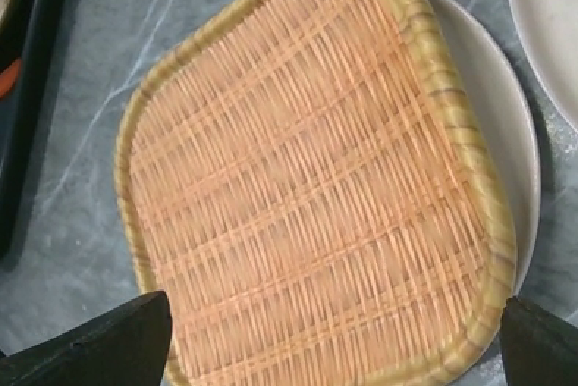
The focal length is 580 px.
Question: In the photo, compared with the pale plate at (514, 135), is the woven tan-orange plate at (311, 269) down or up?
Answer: down

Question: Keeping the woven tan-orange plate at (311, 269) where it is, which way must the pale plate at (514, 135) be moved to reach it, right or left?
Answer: left

